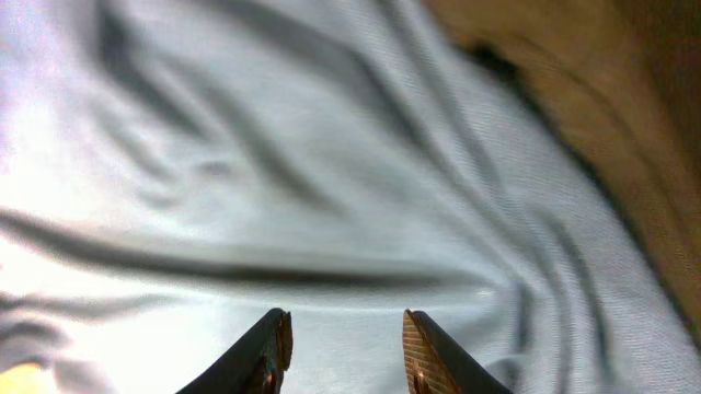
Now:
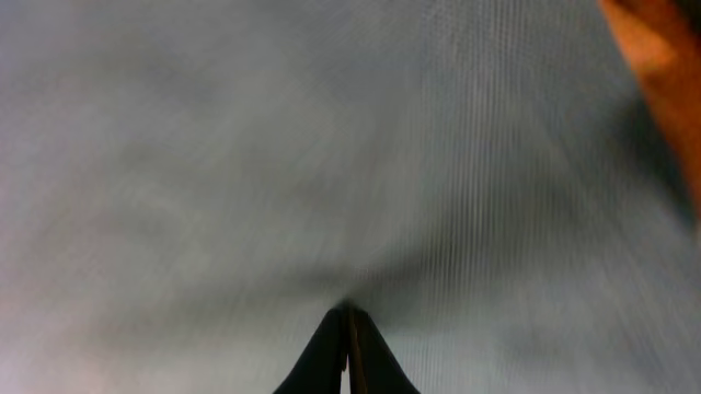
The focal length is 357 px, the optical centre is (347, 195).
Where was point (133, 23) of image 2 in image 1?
out of view
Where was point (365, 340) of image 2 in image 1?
on the gripper
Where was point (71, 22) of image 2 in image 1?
out of view
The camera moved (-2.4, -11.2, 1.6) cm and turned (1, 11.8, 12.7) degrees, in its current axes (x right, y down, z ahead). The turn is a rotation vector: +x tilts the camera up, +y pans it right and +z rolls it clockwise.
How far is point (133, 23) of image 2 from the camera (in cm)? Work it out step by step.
In image 1: out of view, so can't triangulate
Estimated depth ≈ 10.2 cm
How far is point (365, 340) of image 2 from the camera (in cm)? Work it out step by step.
In image 1: it moves with the camera, so can't triangulate
Estimated depth ≈ 7.1 cm
